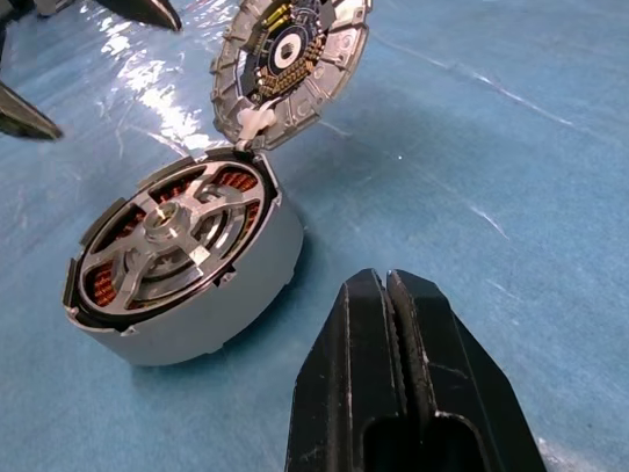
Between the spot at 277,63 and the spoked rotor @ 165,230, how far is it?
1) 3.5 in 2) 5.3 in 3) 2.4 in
1) 3.5 in
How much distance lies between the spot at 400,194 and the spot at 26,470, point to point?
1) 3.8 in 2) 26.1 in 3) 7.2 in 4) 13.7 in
3) 7.2 in
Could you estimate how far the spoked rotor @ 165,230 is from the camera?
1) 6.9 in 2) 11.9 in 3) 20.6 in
1) 6.9 in
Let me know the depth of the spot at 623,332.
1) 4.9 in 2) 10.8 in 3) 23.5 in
1) 4.9 in
